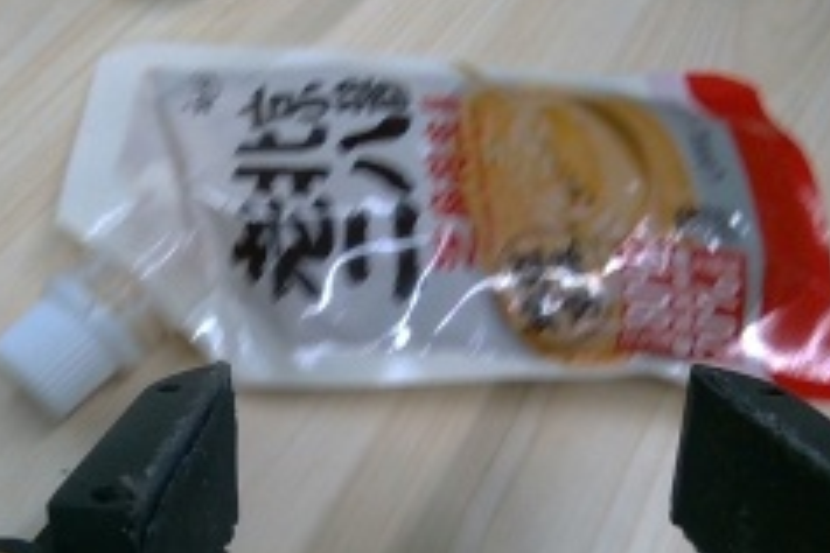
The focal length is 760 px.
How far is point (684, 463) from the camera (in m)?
0.10
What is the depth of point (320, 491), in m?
0.14
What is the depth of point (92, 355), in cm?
12.9
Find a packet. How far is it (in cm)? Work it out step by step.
Position in the image: (390, 222)
Opposite edges: (61, 211), (824, 230)
Size in the image = √((824 - 61)² + (230 - 211)²) = 763 px
Physical size ≈ 15.8 cm
Distance = focal length · physical size / size in the image = 760 · 15.8 / 763 = 15.7 cm
